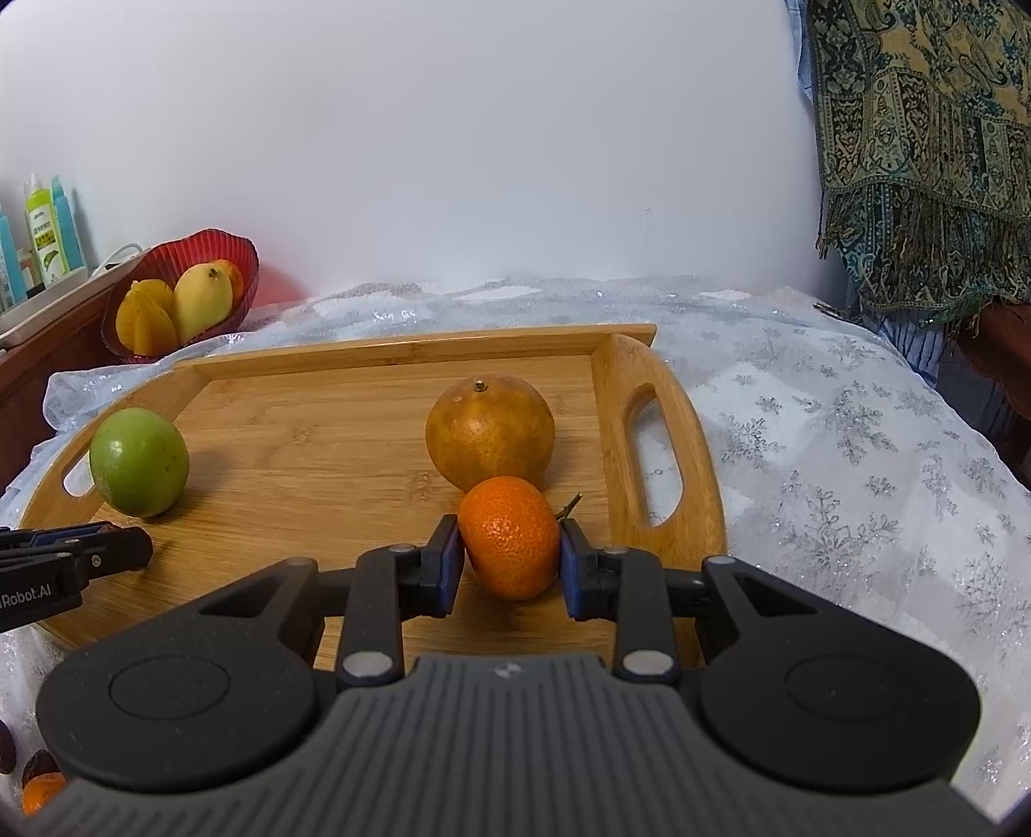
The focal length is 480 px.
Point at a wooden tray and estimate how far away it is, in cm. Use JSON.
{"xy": [309, 457], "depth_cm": 24.6}
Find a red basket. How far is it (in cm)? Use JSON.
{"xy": [169, 259], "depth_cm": 52.5}
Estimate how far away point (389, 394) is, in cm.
29.1
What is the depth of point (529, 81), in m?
0.47
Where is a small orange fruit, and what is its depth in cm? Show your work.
Position in the image: (506, 521)
Opposite edges: (491, 478), (532, 597)
Span in pixels = sqrt((532 - 491)**2 + (597 - 478)**2) = 126 px
True span ~ 3.6 cm
Distance from the camera = focal length * true span / span in pixels = 480 * 3.6 / 126 = 13.7 cm
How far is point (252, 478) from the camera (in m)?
0.23
